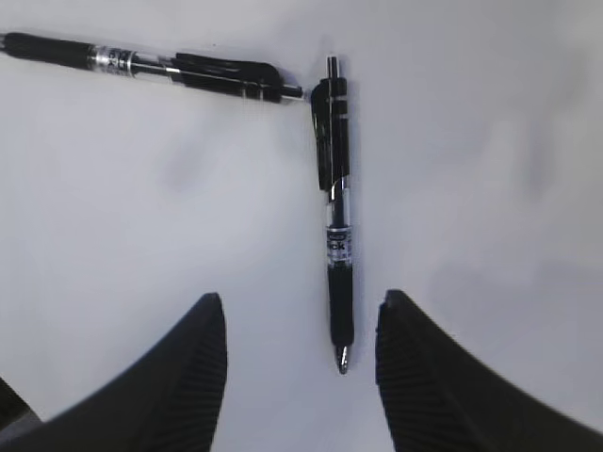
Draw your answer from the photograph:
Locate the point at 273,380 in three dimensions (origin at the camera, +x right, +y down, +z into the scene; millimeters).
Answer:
(-15, 88, 237)

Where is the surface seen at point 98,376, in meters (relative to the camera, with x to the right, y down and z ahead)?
(-0.107, 0.088, 0.244)

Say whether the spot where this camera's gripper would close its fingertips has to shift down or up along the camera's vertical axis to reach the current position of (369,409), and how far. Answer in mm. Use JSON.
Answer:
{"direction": "down", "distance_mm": 76}

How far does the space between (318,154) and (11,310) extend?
0.178m

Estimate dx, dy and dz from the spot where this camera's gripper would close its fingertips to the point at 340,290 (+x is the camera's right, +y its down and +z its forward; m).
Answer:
(0.018, 0.013, 0.095)

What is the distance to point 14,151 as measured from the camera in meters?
0.224

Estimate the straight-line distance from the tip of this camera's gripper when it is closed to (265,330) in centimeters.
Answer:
11.8

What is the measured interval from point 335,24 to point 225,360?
150 mm

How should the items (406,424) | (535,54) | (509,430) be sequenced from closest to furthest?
(509,430) → (406,424) → (535,54)

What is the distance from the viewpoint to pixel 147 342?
23.8cm

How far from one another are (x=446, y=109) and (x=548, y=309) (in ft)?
0.348

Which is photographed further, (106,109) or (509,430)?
(106,109)

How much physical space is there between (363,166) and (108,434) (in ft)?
0.547

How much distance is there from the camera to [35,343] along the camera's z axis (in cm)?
24.3

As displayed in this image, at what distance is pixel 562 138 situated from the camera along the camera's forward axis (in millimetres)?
204

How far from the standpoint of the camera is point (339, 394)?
0.235 metres

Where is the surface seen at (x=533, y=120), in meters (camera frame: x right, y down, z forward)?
(0.100, -0.038, 0.203)

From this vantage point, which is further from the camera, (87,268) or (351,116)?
(87,268)

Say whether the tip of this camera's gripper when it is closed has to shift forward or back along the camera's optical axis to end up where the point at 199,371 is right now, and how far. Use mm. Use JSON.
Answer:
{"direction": "back", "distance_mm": 29}

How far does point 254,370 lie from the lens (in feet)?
0.776

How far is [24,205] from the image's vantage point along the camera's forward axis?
22.9cm

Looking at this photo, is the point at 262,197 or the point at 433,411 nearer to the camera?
the point at 433,411

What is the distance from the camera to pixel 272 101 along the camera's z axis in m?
0.204

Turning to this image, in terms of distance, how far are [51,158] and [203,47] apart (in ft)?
0.301

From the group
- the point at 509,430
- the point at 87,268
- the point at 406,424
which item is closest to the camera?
the point at 509,430

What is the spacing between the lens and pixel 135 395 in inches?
2.92
